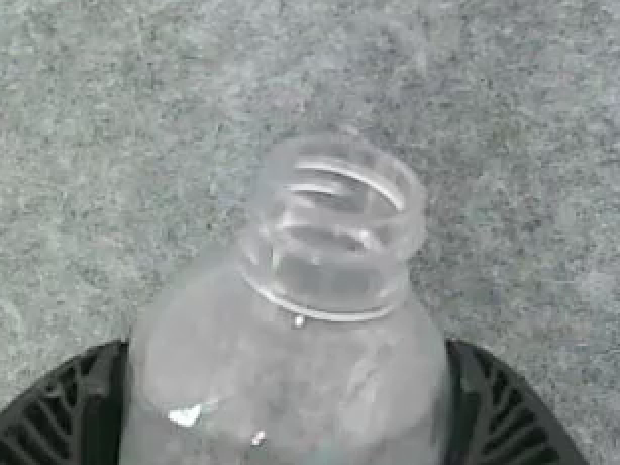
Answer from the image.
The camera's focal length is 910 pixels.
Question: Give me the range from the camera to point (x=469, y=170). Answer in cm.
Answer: 24.9 cm

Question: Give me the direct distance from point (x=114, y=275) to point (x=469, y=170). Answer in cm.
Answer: 10.2 cm

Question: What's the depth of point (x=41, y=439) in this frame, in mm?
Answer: 111 mm

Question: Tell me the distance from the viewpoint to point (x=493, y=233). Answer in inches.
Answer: 9.6 in

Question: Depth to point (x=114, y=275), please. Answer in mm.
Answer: 250 mm

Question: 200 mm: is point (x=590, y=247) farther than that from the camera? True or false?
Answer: true

